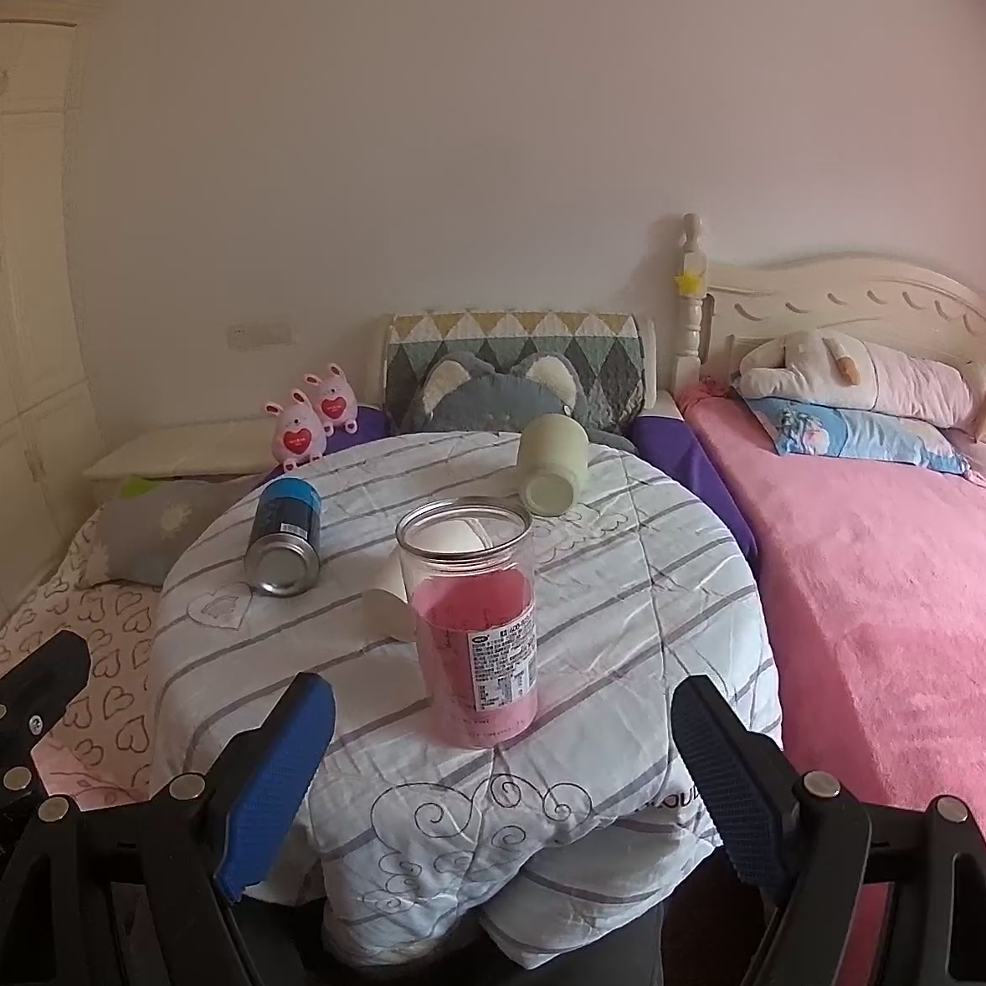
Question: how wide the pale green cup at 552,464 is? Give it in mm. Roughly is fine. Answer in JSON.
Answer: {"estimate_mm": 69}

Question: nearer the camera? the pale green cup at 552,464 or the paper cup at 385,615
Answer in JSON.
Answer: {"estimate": "paper cup"}

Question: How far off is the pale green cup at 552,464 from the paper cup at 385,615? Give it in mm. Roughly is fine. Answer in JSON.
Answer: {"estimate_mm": 224}

